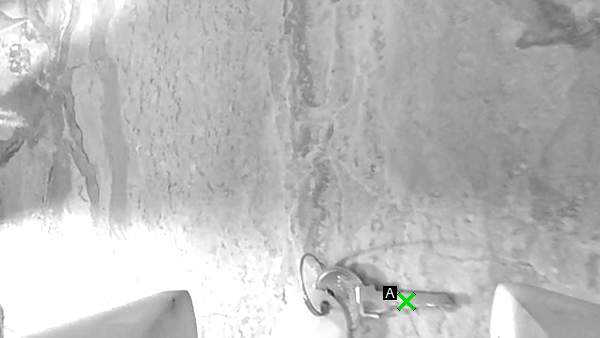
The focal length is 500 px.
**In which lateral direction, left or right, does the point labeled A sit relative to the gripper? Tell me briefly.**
I'm going with right.

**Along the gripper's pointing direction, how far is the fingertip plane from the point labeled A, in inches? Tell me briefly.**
Looks like 1.3 inches.

